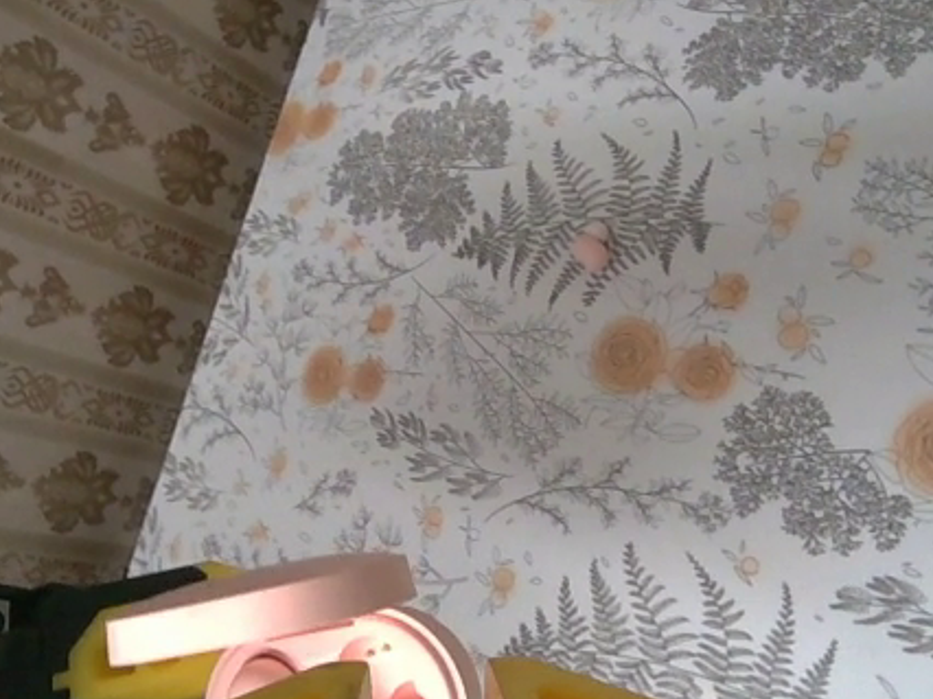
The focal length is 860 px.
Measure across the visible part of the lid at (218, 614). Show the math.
Real size ≈ 5.4 cm
Edge pixels: (109, 640), (410, 570)
Size in pixels = sqrt((410 - 109)^2 + (640 - 570)^2) = 309 px
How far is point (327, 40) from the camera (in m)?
0.661
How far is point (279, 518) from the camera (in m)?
0.559
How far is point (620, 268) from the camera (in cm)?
44.2
